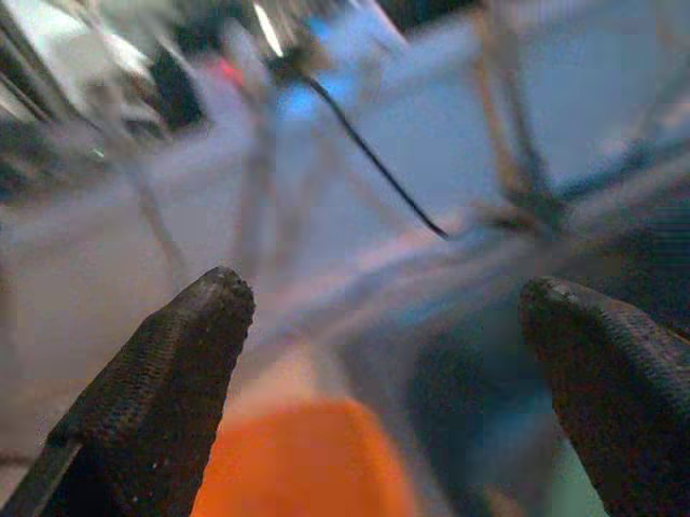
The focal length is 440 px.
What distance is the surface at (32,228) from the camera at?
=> roughly 16.2 inches
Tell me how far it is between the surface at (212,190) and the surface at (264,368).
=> roughly 7.2 inches
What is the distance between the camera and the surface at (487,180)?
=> roughly 19.0 inches
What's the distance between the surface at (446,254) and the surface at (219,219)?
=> roughly 9.6 inches
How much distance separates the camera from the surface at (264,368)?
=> roughly 16.7 inches
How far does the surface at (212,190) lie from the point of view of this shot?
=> roughly 16.7 inches
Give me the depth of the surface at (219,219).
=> roughly 17.2 inches
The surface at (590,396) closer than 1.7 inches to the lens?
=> no
